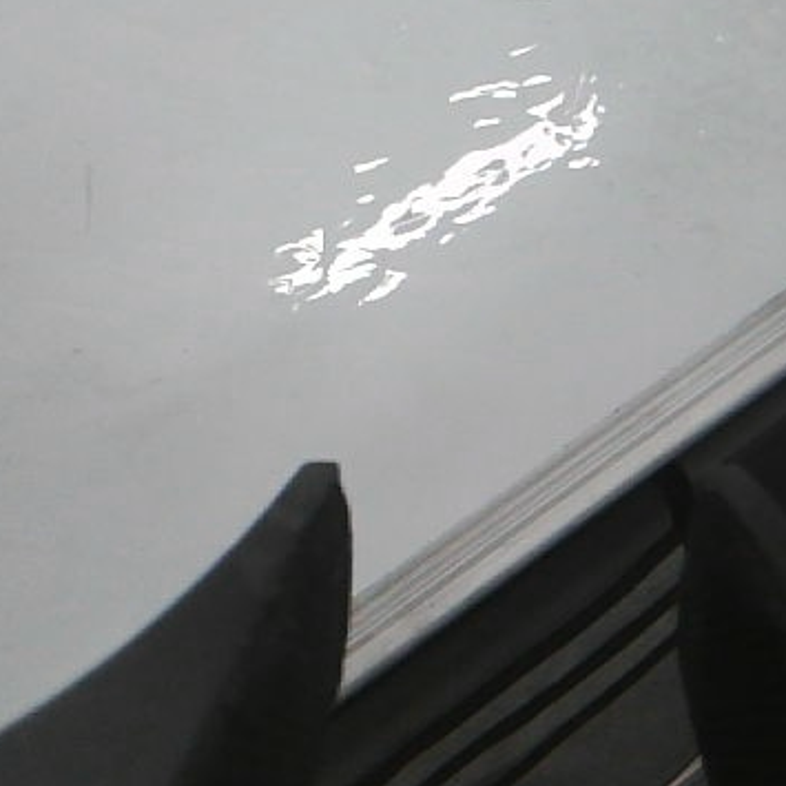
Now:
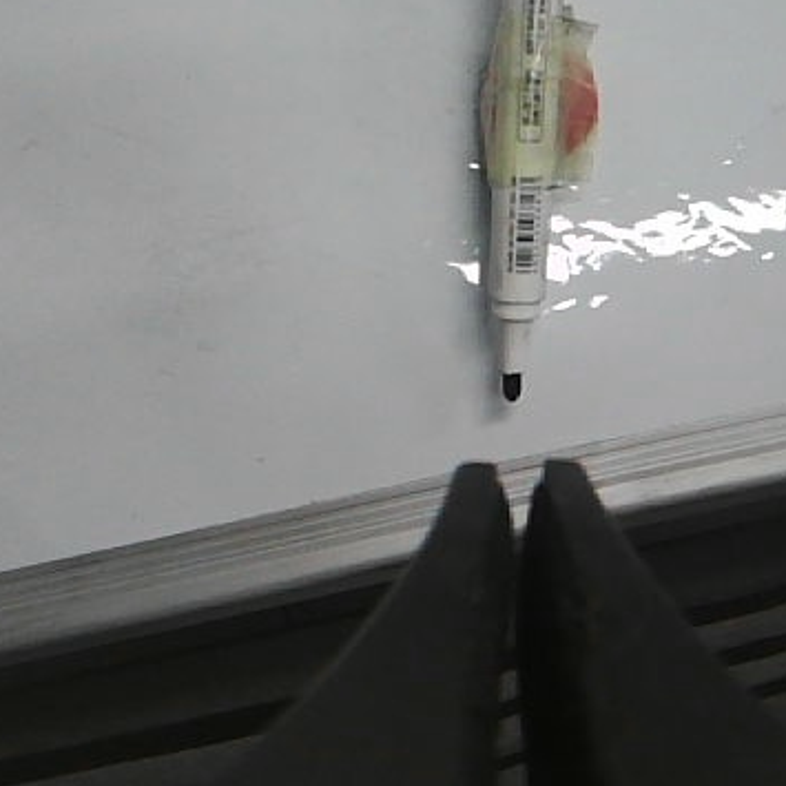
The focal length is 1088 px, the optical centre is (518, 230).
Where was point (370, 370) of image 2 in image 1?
[88, 642]
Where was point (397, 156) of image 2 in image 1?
[25, 423]
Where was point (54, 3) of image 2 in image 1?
out of view
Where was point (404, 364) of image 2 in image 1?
[120, 620]
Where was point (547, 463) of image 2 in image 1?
on the gripper
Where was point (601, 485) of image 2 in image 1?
[367, 643]
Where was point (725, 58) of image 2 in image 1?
[327, 189]
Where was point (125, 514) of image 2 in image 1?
out of view
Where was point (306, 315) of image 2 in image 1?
out of view
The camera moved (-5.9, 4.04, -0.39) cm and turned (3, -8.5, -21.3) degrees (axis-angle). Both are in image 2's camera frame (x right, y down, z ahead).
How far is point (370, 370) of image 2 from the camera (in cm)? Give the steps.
Match in image 1: (88, 642)
Lens distortion: small
Corrected for the turn = (88, 642) rotated by (-3, 8.5, 21.3) degrees = (133, 532)
Shift in x = 133 - 370 = -237 px
Pixels from centre = 133 - 518 = -385 px
Depth = (focal length · move right - pixels from centre · move ahead) / shift = (1088 · (-5.9) - (-385) · (-0.39)) / (-237) = (-6419.2 - 150.15) / (-237) = -6569.35 / (-237) = 27.7 cm
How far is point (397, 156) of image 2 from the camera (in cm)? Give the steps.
Match in image 1: (25, 423)
Lens distortion: small
Corrected for the turn = (25, 423) rotated by (-3, 8.5, 21.3) degrees = (159, 314)
Shift in x = 159 - 397 = -238 px
Pixels from centre = 159 - 518 = -359 px
Depth = (focal length · move right - pixels from centre · move ahead) / shift = (1088 · (-5.9) - (-359) · (-0.39)) / (-238) = (-6419.2 - 140.01) / (-238) = -6559.21 / (-238) = 27.6 cm
